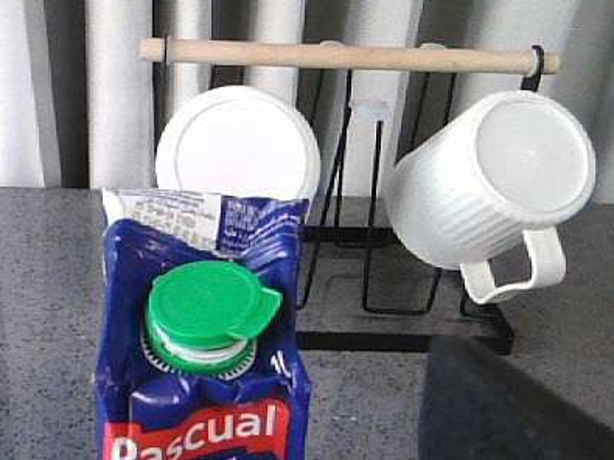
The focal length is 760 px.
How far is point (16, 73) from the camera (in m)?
0.585
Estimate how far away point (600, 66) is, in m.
0.638
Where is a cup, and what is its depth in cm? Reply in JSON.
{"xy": [507, 173], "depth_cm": 39.1}
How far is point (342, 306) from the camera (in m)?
0.507
